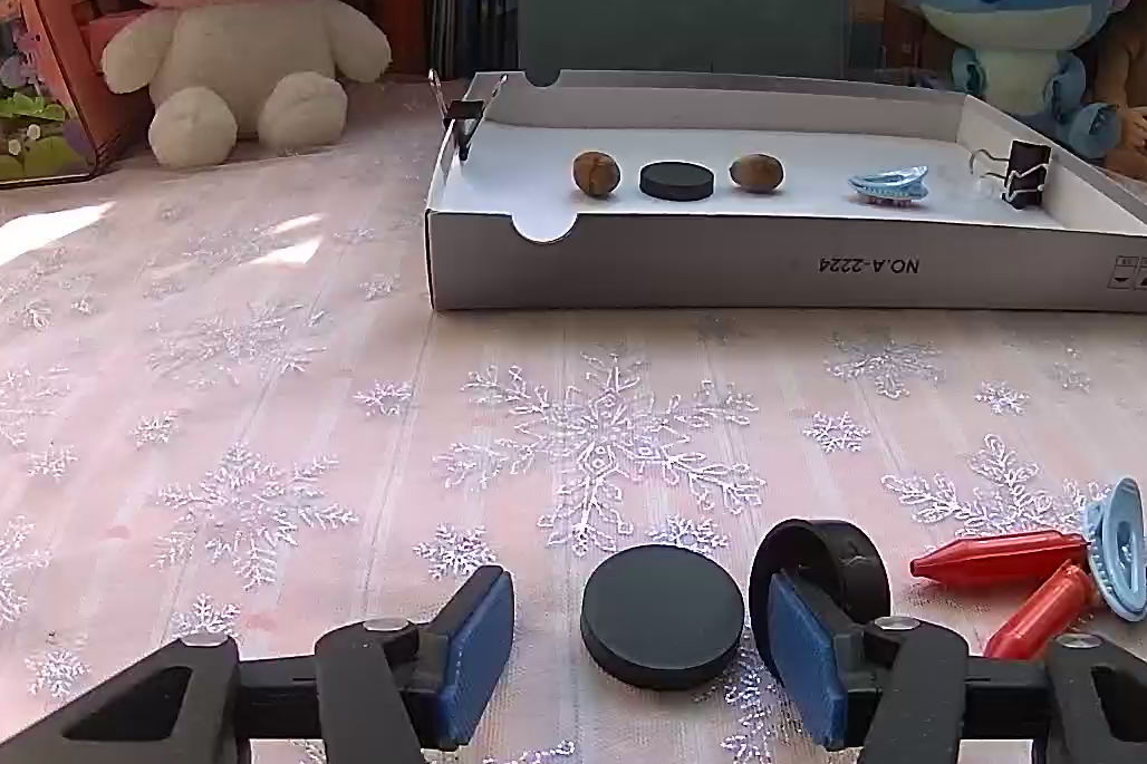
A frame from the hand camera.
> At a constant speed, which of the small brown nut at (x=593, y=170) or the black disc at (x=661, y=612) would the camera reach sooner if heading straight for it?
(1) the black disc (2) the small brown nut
(1) the black disc
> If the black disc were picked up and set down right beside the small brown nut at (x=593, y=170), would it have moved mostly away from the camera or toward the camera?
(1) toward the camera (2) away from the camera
(2) away from the camera
